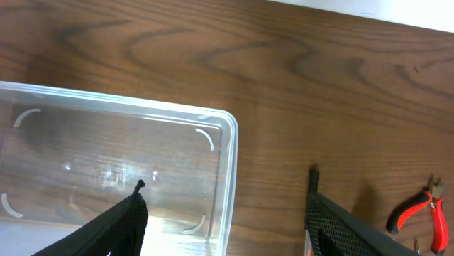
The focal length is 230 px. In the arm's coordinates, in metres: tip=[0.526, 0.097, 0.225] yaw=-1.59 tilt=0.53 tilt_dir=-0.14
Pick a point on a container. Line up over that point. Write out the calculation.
Container: at (87, 141)
Spot straight below the gripper: (214, 167)
Gap right in the picture ≈ -0.178 m
Gap up in the picture ≈ 0.035 m
Picture right, in the arm's axes = (cos(yaw), sin(yaw)) = (cos(-1.59), sin(-1.59)) = (-0.019, -1.000)
Picture up, in the arm's axes = (-sin(yaw), cos(yaw)) = (1.000, -0.019)
Move = gap right * picture right + gap up * picture up = -0.178 * (-0.019, -1.000) + 0.035 * (1.000, -0.019) = (0.038, 0.177) m
Goal = tip + move = (0.526, 0.097) + (0.038, 0.177) = (0.564, 0.274) m
Length of the move = sqrt(0.038^2 + 0.177^2) = 0.181 m
Lined up already (within 0.02 m)? 0.181 >= 0.02, so no
